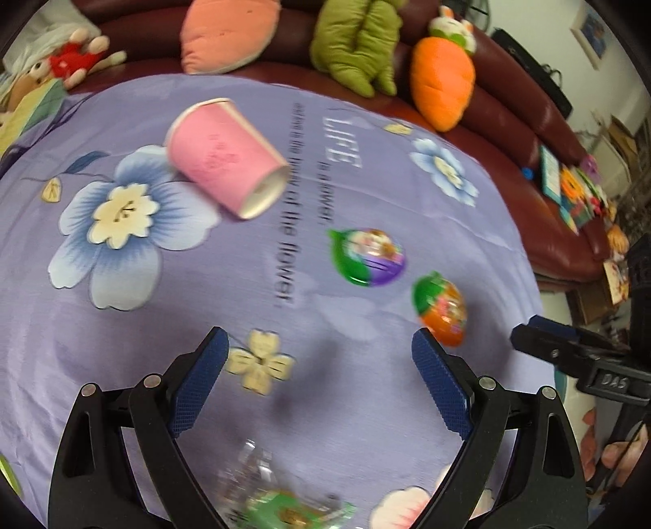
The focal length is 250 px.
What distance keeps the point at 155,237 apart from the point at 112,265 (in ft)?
0.132

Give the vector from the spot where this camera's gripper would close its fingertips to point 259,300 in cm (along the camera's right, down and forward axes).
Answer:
(-3.7, -1.2, 2.7)

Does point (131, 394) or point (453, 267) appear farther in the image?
point (453, 267)

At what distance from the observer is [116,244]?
0.461ft

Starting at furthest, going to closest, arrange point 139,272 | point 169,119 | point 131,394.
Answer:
1. point 169,119
2. point 139,272
3. point 131,394

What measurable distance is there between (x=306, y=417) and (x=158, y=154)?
0.253 meters

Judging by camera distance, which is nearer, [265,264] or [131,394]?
[131,394]

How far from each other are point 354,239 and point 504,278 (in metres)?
0.215

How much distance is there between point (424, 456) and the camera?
13.2 cm

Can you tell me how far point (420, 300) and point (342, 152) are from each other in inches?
6.98

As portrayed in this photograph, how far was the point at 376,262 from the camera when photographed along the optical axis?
17.8cm

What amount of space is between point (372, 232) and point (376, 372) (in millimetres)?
103

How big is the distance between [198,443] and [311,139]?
0.290 m

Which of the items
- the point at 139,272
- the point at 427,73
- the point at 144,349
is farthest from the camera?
the point at 427,73

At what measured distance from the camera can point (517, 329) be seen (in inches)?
4.53

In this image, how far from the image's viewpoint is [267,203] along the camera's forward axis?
0.191 m

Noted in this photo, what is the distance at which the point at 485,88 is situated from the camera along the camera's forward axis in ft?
2.107

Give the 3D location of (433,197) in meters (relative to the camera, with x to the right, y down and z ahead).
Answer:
(0.138, -0.080, 0.270)

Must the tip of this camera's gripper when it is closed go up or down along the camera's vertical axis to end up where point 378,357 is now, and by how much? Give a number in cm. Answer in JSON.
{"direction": "down", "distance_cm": 3.0}

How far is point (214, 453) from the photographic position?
10.4cm

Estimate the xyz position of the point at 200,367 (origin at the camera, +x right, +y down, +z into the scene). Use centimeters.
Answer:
(-4.4, 3.9, 8.2)

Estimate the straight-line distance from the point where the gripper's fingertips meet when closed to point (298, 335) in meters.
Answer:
0.029

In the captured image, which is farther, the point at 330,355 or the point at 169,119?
the point at 169,119

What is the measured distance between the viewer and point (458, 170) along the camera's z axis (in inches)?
13.36

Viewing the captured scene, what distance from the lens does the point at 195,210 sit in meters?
0.172

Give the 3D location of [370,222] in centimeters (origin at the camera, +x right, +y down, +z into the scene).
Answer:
(4.6, -3.7, 21.9)

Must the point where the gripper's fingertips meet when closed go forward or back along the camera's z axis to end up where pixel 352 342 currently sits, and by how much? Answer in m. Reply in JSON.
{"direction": "forward", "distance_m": 0.032}
